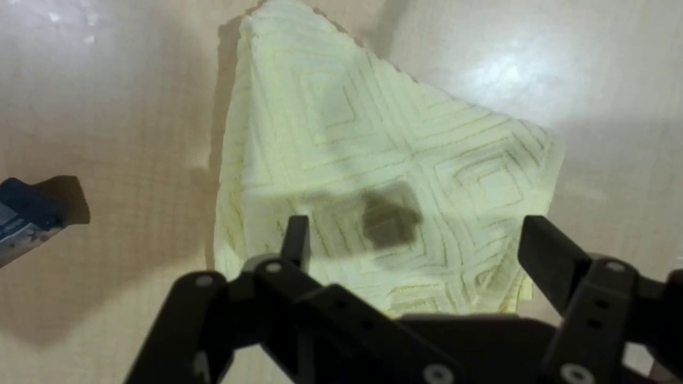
What is the depth value of the point at (170, 281), in centimetres? Return JSON.

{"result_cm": 29.3}

Where along the depth axis is the point at (112, 292), counting from the camera, in centimetres? Return JSON.

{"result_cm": 29.4}

Is the point at (553, 292) nearer the camera than the point at (397, 17), or is it the reverse? Return JSON.

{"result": "point at (553, 292)"}

How far away does the point at (133, 278) sit from the point where this was shot, in centimetres? Return JSON.

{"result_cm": 29.1}

what is distance of the point at (137, 315) to the camera
Measure in centimetres. Return JSON.

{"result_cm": 29.9}

